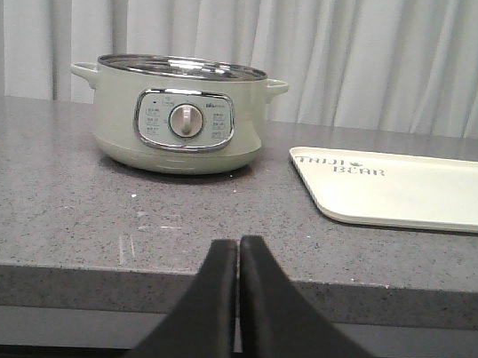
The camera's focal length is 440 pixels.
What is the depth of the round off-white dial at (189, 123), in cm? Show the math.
Actual size: about 4.0 cm
Edges: (174, 109), (198, 132)
Apparent size = sqrt((198 - 174)^2 + (132 - 109)^2) = 33 px
Depth = focal length * actual size / apparent size = 440 * 4.0 / 33 = 53.3 cm
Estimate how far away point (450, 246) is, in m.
0.464
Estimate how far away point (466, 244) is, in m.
0.472
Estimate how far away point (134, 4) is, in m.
0.896
